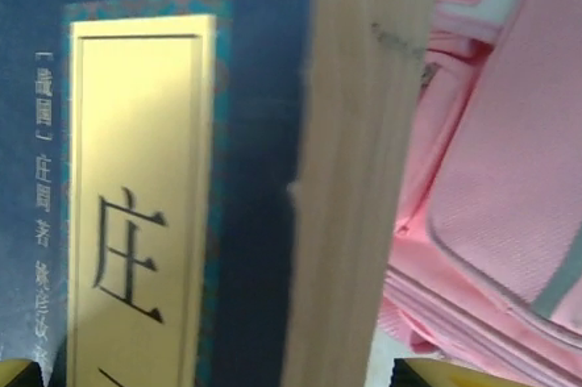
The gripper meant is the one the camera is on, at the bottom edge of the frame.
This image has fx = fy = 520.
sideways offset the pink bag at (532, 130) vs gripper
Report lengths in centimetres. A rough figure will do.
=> right by 15 centimetres
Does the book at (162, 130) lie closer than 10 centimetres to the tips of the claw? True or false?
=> true
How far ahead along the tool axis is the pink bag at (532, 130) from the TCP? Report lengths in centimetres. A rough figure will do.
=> about 15 centimetres
